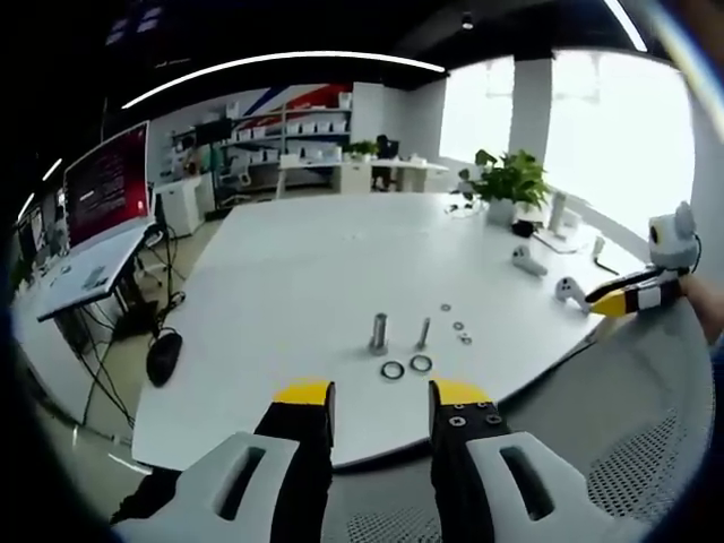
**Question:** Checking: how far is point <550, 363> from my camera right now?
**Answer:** 328 millimeters

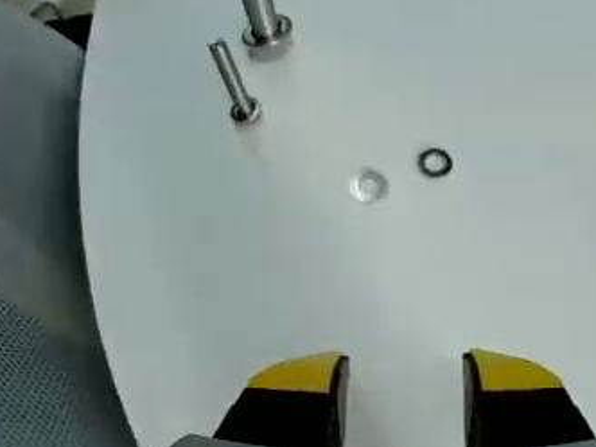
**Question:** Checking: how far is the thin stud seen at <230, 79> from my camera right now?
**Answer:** 201 millimeters

